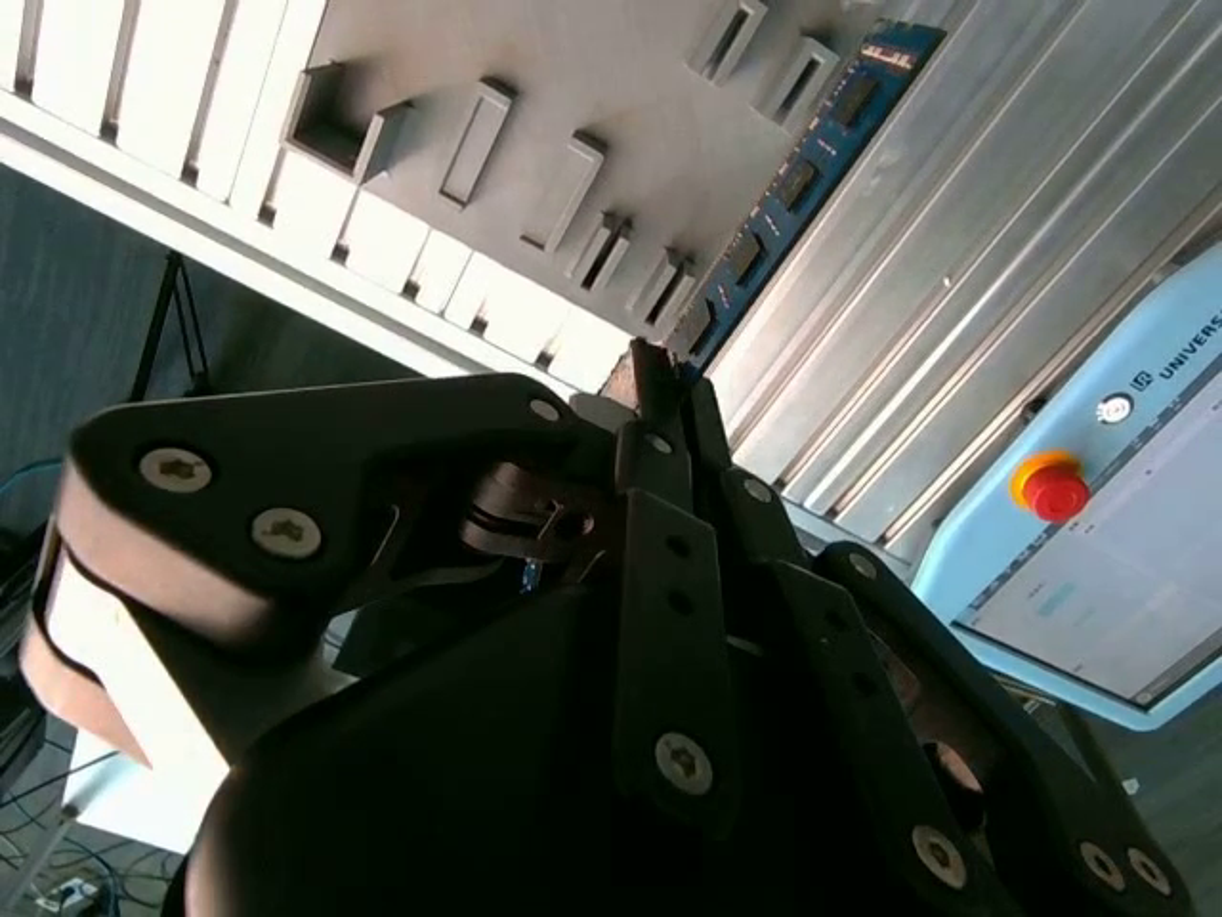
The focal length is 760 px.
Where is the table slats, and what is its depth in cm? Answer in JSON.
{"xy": [993, 251], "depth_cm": 37.5}
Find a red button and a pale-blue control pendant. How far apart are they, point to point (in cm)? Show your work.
Red button: pixel (1054, 488), depth ≈ 38.3 cm
Pale-blue control pendant: pixel (1127, 554), depth ≈ 43.2 cm
Offset in the image plane ≈ 8.3 cm
Depth offset = 43.2 - 38.3 = 4.9 cm
Total distance = sqrt(offset in the image plane^2 + depth offset^2) = sqrt(8.3^2 + 4.9^2) = 9.6 cm
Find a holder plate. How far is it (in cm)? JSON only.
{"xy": [575, 79], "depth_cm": 33.7}
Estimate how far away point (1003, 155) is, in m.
0.352
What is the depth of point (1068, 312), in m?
0.390
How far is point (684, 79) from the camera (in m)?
0.336
